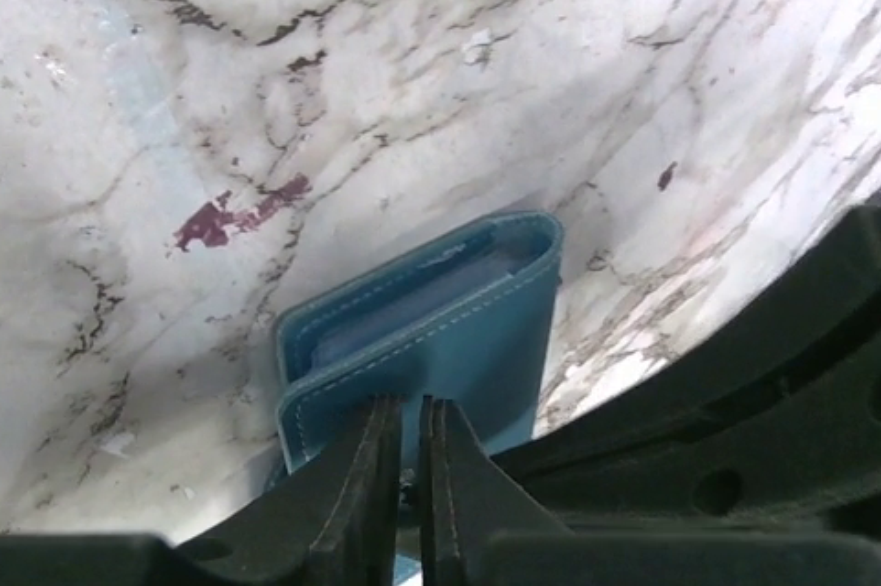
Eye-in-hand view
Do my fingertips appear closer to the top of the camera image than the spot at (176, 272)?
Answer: No.
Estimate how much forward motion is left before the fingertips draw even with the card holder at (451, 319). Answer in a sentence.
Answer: Moving straight along its axis, the tool tip reaches the level of the card holder at (451, 319) after 1.6 cm.
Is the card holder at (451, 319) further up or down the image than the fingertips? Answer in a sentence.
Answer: In the image, the card holder at (451, 319) appears further up.
